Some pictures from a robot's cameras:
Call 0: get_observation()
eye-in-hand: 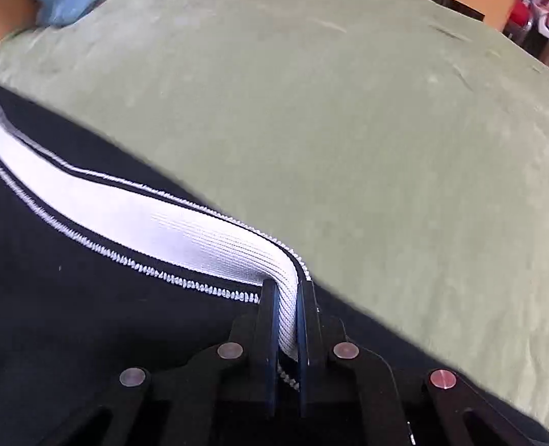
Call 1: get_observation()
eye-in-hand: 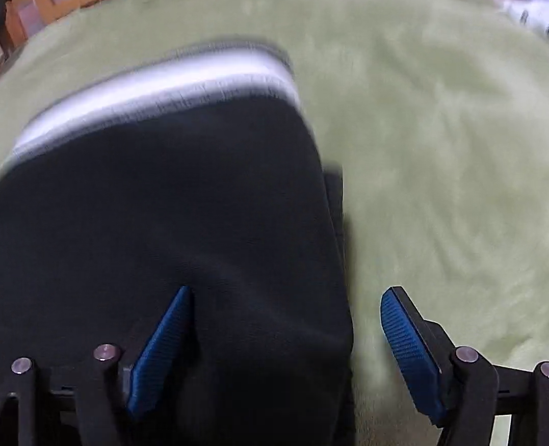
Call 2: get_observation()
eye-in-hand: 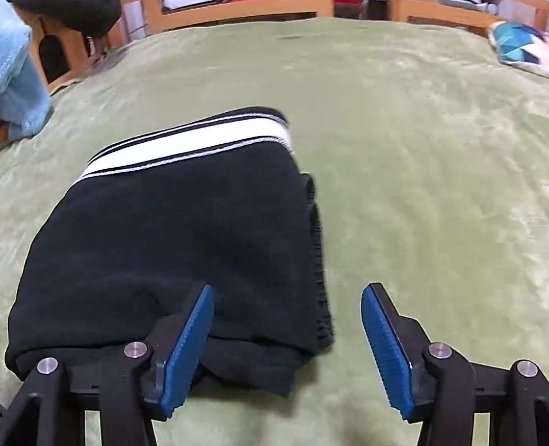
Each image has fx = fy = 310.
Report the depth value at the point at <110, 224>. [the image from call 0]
Around 13.8 cm.

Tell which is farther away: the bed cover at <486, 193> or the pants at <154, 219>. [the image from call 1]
The bed cover is further away.

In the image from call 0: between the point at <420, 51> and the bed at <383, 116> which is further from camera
Looks like the point at <420, 51>.

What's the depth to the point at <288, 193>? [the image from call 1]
13.6 cm from the camera.

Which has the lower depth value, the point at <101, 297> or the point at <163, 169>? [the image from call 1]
It's the point at <101, 297>.

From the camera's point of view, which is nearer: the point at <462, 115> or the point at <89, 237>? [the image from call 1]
The nearer one is the point at <89, 237>.

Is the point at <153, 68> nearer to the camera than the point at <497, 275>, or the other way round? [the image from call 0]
It's the point at <497, 275>.

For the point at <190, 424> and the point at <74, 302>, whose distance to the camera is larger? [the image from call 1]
The point at <74, 302>, it's more distant.

